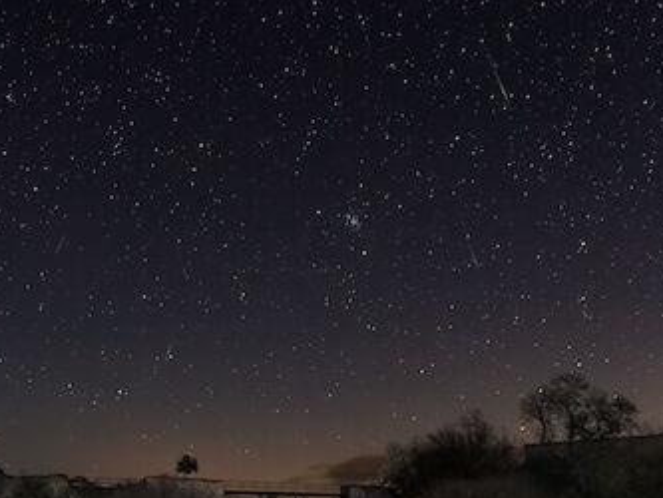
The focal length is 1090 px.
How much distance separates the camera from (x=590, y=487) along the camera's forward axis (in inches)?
1451

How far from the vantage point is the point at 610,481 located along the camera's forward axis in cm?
3094

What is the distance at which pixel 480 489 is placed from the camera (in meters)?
50.4

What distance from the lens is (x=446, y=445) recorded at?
6441cm

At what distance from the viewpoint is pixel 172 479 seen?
178 feet

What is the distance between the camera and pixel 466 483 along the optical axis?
5269 centimetres

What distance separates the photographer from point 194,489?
5572 centimetres

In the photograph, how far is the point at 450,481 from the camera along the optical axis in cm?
5424

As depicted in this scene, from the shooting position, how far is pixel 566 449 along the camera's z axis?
6228 centimetres
